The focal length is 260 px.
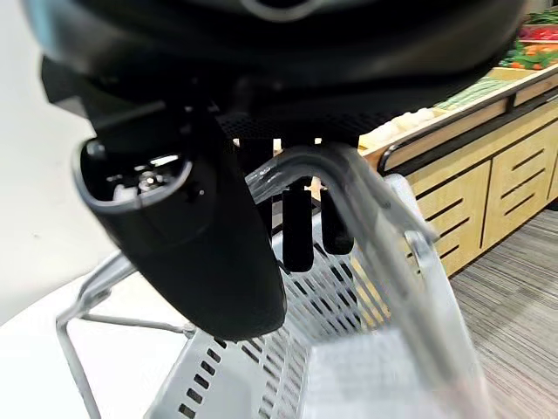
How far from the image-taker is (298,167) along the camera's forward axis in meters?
0.086

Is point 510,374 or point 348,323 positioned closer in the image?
point 348,323

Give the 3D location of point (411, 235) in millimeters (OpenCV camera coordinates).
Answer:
(53, 7, 106)

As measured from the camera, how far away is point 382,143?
0.592m

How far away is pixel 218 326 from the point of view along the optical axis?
0.083m

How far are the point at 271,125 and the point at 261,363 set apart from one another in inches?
14.12

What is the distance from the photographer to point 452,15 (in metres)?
0.044

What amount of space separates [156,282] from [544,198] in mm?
1584

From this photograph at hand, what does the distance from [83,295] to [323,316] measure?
315 mm

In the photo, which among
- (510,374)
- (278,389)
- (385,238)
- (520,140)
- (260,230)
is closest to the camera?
(260,230)

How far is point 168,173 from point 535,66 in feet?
4.000

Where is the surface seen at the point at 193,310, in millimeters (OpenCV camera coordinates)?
(-24, 27, 75)

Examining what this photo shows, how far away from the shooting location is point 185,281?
0.067 m

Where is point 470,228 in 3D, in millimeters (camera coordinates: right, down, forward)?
(658, 38, 903)

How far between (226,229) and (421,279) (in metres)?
0.106

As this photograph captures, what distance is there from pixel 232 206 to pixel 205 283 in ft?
0.074

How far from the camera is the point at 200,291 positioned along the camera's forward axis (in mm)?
70

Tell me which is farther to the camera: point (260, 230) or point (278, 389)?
point (278, 389)

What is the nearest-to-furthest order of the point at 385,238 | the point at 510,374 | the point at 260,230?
the point at 260,230
the point at 385,238
the point at 510,374

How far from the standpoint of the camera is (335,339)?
0.395 meters

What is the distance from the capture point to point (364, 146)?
1.985 ft

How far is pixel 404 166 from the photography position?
628 mm

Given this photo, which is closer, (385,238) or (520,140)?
(385,238)
